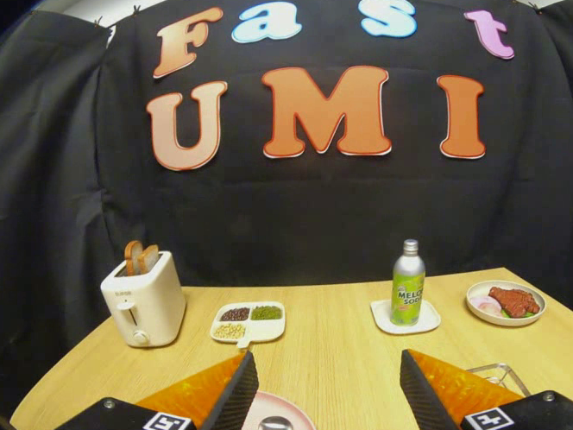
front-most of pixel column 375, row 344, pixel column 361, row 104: pixel column 375, row 344
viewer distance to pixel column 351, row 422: 0.263 metres
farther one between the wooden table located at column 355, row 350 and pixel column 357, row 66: pixel column 357, row 66
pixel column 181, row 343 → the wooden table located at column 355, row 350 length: 0.349 metres
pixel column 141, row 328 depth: 0.453 metres
